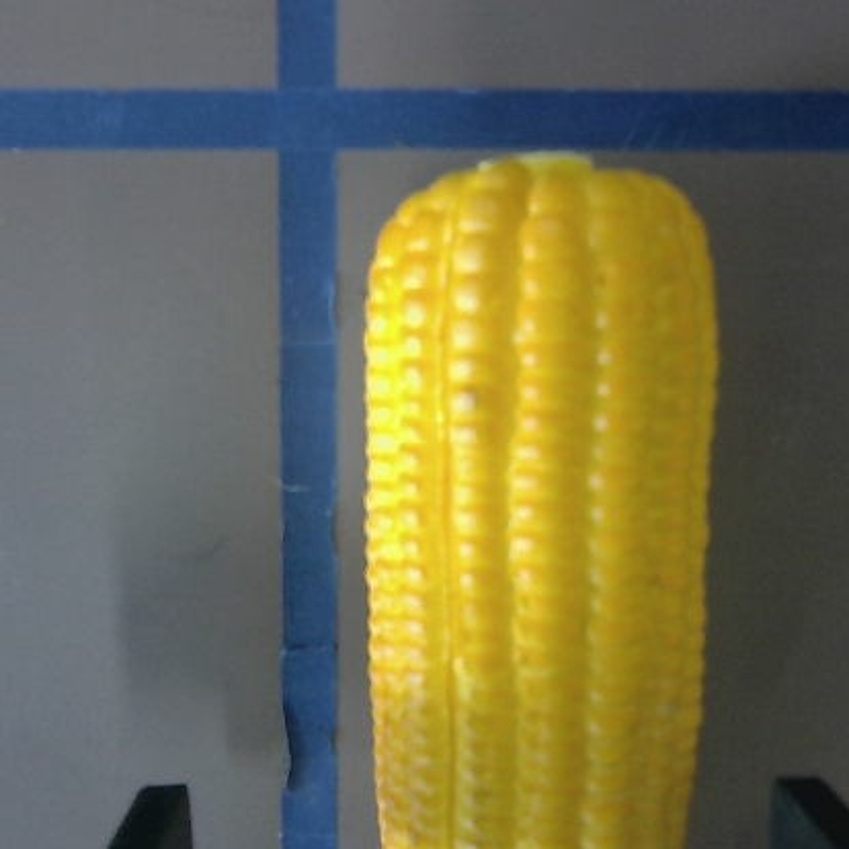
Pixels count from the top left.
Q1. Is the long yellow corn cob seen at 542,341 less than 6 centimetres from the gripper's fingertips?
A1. No.

